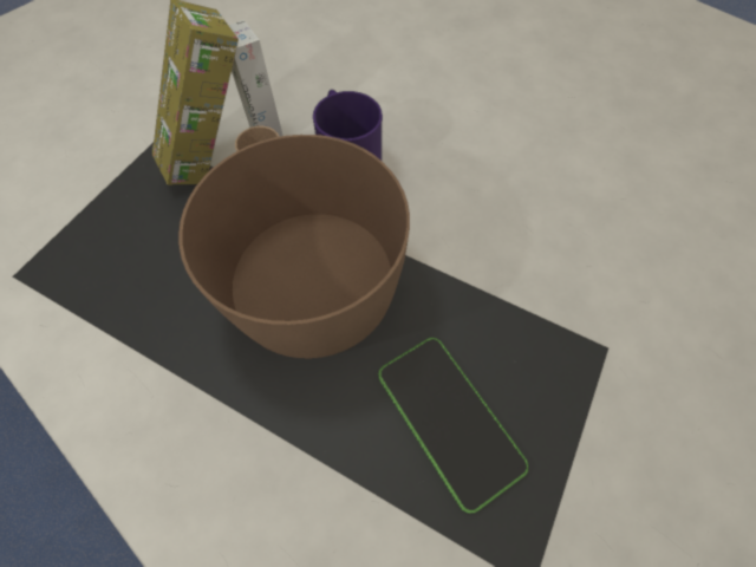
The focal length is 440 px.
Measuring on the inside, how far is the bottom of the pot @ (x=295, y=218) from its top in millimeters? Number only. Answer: 118
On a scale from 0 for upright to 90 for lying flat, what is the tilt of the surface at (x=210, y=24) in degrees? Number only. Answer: 60
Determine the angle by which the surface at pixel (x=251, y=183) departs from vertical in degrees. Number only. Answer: 4
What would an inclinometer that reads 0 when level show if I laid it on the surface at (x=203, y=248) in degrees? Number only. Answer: 86
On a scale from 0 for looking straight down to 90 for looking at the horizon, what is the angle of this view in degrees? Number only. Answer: 27
